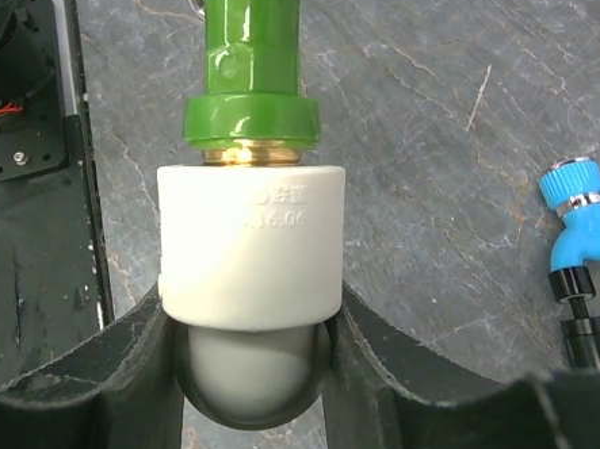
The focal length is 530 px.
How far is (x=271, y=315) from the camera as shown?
0.100 metres

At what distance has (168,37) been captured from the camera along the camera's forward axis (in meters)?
0.463

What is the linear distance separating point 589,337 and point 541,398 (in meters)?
0.333

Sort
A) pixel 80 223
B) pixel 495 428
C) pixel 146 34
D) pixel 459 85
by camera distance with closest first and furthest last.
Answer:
pixel 495 428 → pixel 80 223 → pixel 459 85 → pixel 146 34

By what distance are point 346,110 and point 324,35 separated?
7.9 cm

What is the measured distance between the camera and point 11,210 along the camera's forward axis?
398 mm

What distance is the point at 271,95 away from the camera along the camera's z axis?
0.099 metres

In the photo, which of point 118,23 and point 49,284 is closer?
point 49,284

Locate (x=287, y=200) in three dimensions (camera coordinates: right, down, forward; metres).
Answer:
(-0.002, -0.004, 0.098)

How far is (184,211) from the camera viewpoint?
101 mm

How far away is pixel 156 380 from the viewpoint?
3.58 inches

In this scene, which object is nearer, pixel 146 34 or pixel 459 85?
pixel 459 85

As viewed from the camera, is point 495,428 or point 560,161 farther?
point 560,161

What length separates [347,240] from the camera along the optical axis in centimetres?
38.5

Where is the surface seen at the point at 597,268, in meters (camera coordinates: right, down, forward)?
(0.201, 0.029, 0.372)

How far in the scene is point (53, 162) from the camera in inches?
15.96

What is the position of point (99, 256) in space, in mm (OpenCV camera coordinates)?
(-150, 24, 388)

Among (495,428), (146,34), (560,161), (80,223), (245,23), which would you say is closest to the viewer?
(495,428)

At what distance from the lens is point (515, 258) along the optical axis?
0.376 m

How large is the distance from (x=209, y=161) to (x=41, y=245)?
33.5cm

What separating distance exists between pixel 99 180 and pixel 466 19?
33.6 cm

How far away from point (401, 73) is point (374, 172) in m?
0.095

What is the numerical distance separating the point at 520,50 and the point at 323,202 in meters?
0.407
